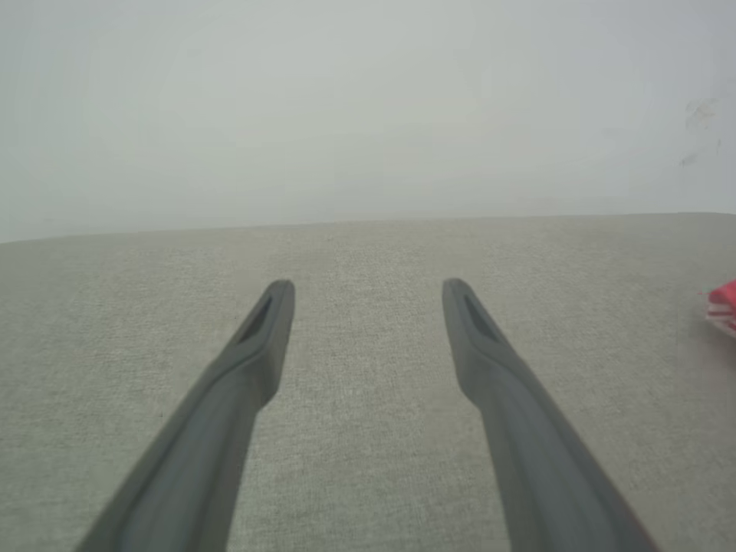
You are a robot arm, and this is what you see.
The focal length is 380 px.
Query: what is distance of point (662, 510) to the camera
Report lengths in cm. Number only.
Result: 16.9
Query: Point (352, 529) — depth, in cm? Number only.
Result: 16.4
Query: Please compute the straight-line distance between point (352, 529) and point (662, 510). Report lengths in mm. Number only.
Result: 147
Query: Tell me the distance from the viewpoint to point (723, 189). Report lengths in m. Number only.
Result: 0.691
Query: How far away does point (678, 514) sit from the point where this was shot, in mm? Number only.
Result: 168
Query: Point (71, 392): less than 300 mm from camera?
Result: yep
